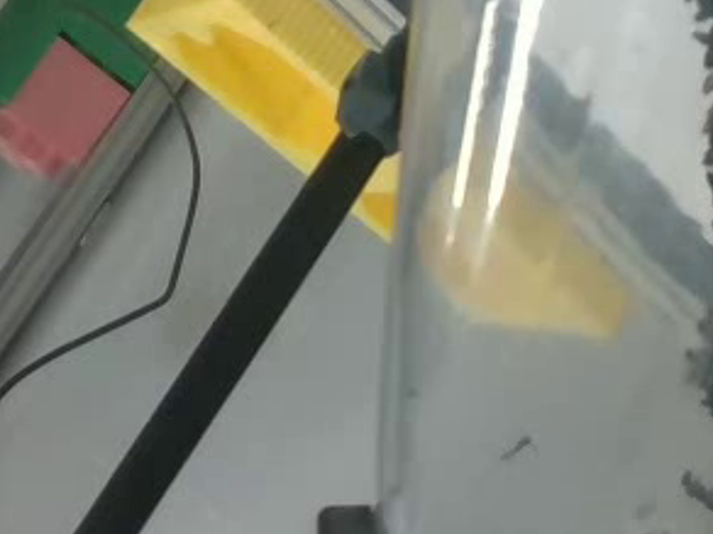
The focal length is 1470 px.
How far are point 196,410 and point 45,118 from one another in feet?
6.322

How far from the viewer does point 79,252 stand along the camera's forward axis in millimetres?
2470

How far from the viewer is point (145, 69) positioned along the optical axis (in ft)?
8.361

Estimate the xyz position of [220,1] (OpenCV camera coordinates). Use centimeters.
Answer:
(-7.0, -13.7, 76.4)

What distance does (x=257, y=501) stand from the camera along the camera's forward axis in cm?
153.4

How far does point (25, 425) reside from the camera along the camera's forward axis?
223.4 cm

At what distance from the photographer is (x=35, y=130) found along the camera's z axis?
242.9cm

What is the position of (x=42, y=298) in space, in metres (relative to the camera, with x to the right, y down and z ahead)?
(-0.522, 0.053, 2.452)

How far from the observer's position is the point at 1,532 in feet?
6.770

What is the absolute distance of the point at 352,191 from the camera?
2.029 feet

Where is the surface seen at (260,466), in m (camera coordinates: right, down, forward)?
(-0.103, 0.215, 1.573)

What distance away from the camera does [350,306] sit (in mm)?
1630

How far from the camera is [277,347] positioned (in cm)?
170.3
